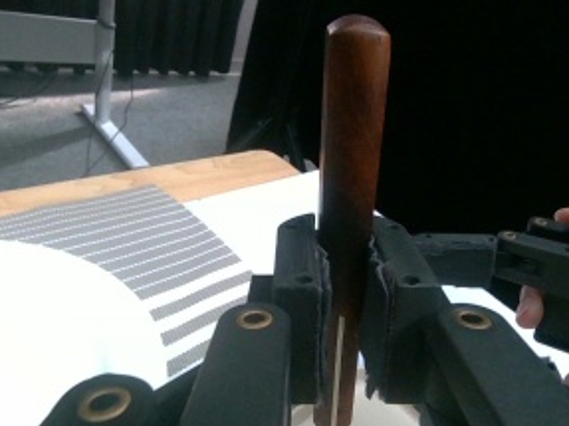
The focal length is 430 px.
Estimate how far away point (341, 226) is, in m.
0.090
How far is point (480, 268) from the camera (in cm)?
18.7
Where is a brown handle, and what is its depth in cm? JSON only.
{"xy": [357, 64], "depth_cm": 7.9}
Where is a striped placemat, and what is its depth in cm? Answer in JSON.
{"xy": [129, 230], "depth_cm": 38.8}
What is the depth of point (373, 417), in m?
0.308
